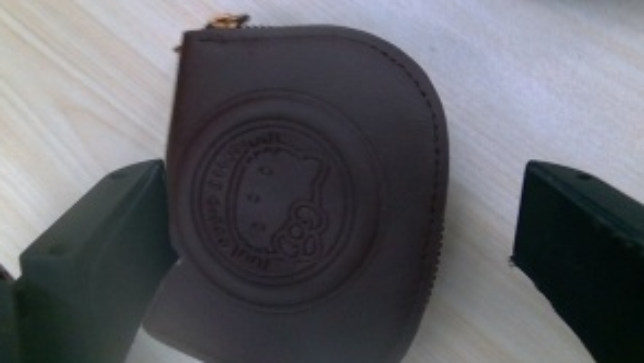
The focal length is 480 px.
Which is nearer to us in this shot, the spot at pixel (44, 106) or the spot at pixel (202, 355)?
The spot at pixel (202, 355)
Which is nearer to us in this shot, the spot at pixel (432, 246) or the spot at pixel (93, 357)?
The spot at pixel (93, 357)
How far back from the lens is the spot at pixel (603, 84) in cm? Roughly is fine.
14 centimeters
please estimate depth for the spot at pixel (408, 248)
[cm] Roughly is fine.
13 centimeters
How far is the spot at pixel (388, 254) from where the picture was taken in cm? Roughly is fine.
13 centimeters
